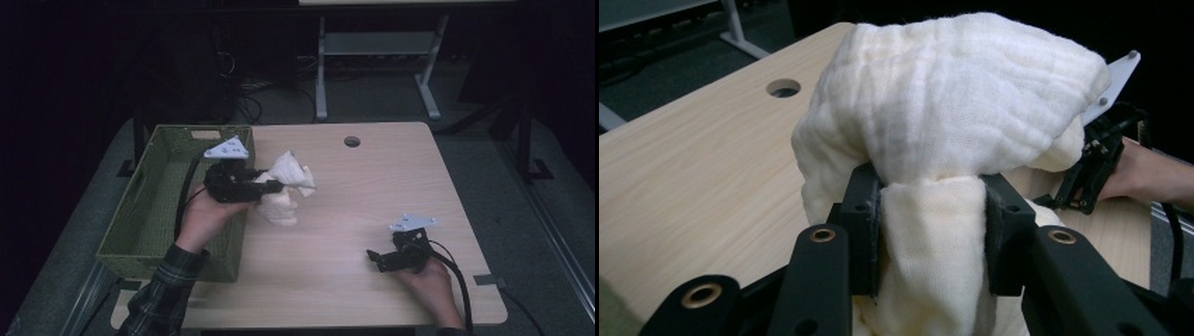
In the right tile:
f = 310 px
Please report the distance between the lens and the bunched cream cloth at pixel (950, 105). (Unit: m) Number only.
0.088
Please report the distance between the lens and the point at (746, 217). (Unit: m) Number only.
0.312
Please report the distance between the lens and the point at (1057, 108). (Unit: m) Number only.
0.095
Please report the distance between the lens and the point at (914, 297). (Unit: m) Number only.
0.079
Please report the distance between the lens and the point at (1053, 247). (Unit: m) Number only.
0.067
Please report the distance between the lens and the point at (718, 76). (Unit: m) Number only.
1.542
